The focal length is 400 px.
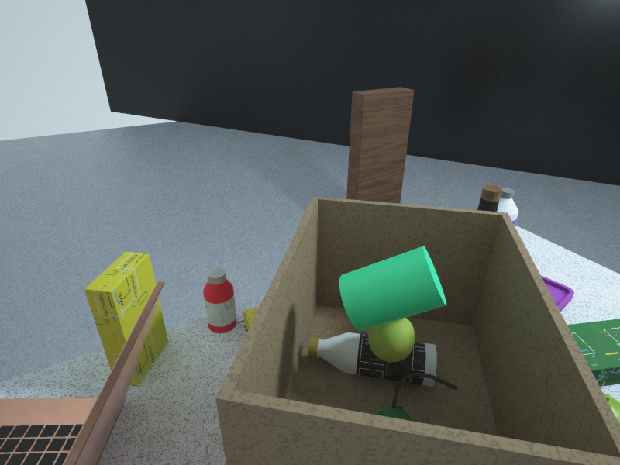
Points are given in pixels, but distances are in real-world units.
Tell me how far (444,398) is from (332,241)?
0.29 metres

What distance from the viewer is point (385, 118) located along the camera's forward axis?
1.93m

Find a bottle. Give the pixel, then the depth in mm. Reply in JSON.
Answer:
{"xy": [219, 301], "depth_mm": 656}

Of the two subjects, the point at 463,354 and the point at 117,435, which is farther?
the point at 463,354

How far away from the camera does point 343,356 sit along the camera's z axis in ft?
1.90

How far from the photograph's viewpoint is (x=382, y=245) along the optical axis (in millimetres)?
663

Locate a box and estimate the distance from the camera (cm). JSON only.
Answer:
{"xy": [124, 308], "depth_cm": 53.6}

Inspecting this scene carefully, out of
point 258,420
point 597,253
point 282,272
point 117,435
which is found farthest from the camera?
point 597,253

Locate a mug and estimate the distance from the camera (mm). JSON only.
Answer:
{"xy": [391, 290], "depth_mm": 449}

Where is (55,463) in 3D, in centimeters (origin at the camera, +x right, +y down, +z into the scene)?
(-30.3, 27.4, 47.6)

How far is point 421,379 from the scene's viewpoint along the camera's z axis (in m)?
0.56

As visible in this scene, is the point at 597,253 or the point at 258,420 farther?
the point at 597,253

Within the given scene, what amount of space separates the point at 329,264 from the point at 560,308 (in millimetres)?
434

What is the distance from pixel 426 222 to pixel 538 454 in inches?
15.46

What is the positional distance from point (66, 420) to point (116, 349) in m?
0.10

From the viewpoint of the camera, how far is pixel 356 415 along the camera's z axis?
30.1 cm

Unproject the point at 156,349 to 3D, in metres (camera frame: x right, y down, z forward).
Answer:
(-0.241, 0.184, 0.632)

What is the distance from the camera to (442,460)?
295 mm

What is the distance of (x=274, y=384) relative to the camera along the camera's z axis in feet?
1.54

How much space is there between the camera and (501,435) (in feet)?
1.67
